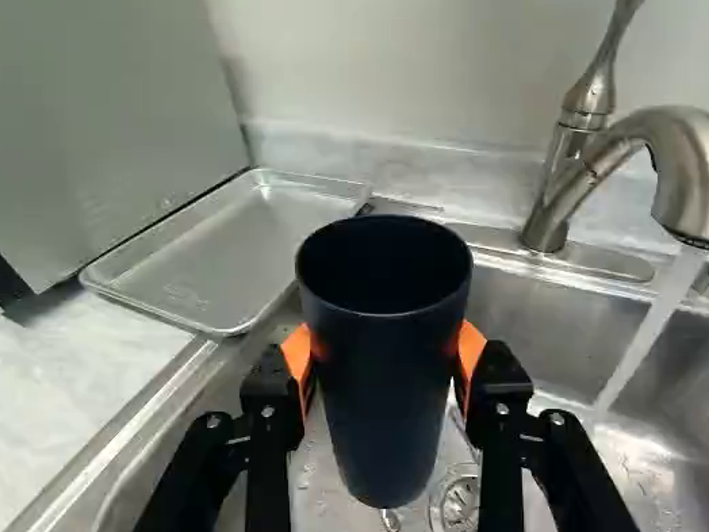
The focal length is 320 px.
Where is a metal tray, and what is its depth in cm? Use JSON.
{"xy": [211, 267], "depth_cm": 40.5}
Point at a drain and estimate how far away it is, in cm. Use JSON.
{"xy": [455, 500], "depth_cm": 39.4}
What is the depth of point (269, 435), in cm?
11.2
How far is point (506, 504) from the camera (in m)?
0.091
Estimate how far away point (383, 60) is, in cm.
44.4
